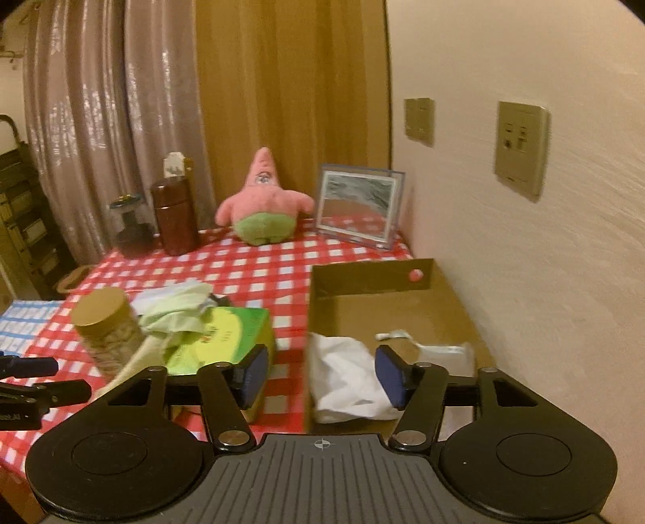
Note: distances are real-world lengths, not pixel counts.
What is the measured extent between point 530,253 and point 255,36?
775 mm

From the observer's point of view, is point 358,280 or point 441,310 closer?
point 441,310

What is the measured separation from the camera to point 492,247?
0.317m

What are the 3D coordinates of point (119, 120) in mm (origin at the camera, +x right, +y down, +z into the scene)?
(-1201, -941, 1291)

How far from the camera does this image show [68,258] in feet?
5.871

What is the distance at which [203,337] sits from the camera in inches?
13.14

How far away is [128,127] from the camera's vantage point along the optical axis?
1365 millimetres

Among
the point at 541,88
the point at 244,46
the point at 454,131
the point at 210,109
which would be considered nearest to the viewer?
the point at 541,88

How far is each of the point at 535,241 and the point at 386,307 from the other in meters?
0.287

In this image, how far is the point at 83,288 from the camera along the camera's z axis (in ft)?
1.961

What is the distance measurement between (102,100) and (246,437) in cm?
208.9

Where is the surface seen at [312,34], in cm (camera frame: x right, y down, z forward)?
(-2.6, -62.1, 57.4)

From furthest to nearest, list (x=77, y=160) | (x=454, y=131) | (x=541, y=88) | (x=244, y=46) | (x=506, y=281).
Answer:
(x=77, y=160) → (x=244, y=46) → (x=454, y=131) → (x=506, y=281) → (x=541, y=88)

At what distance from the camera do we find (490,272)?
0.327 meters

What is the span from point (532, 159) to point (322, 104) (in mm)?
614

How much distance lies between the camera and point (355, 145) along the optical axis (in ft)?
2.448

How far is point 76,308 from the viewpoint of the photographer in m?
0.314

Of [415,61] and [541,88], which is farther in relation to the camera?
[415,61]

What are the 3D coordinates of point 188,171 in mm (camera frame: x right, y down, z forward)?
(-569, -462, 1136)

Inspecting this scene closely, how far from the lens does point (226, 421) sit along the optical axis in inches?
2.65

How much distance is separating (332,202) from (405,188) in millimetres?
178

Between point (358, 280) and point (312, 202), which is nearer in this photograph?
point (358, 280)

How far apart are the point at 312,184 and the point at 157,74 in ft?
4.426
